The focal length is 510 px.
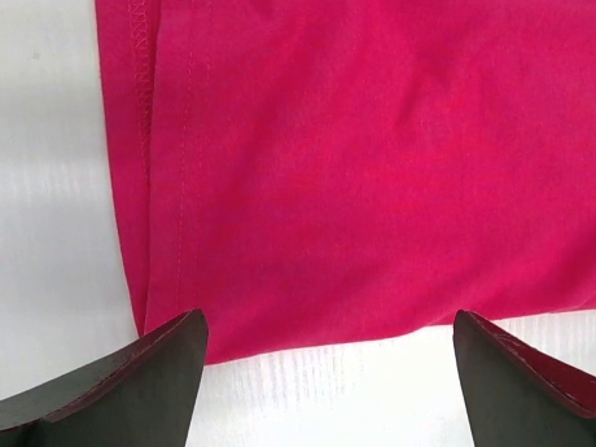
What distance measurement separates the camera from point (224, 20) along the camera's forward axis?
206mm

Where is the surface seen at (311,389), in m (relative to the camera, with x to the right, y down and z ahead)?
(0.006, 0.076, 0.228)

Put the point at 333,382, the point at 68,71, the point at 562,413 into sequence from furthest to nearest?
the point at 333,382 > the point at 68,71 > the point at 562,413

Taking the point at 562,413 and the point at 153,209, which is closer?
the point at 562,413

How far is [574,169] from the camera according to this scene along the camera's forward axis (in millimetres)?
231

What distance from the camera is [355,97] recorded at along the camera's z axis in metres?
0.22

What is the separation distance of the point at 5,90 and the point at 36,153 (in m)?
0.03

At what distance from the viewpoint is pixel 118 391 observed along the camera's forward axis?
9.1 cm

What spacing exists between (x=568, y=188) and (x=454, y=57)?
82mm

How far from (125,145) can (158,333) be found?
107 millimetres

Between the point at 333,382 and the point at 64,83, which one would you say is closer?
the point at 64,83

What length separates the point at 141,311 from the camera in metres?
0.21

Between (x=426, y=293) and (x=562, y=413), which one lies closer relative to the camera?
(x=562, y=413)

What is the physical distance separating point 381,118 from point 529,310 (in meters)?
0.11

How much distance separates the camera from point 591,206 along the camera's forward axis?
0.23 meters

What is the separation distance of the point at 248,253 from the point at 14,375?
4.22 inches

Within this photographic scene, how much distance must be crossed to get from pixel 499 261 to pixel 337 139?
94mm

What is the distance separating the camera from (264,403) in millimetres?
226

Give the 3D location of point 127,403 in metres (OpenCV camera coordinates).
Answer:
(-0.032, 0.034, 0.095)

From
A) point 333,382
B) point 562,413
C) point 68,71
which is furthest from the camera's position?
point 333,382

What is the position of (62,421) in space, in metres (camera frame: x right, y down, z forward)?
(-0.034, 0.029, 0.073)

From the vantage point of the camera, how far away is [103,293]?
21.2 centimetres

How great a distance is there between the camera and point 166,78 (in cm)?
20.4
